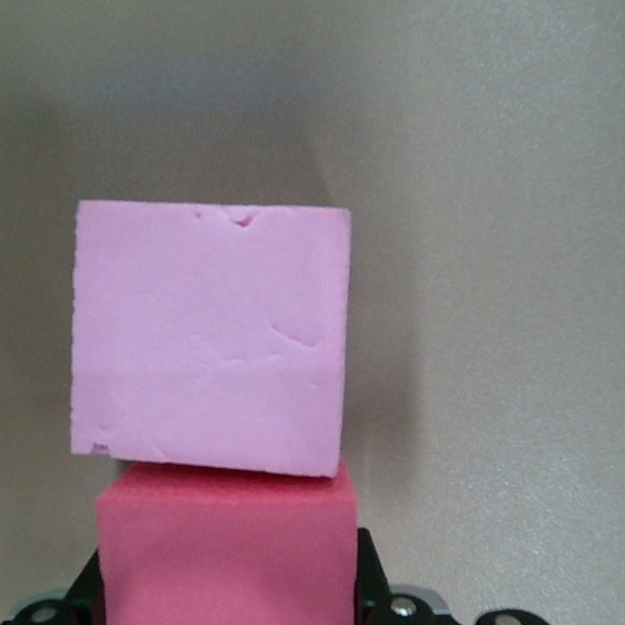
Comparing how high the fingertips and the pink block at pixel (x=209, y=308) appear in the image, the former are lower.
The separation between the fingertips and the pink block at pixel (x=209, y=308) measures 7.9 centimeters.
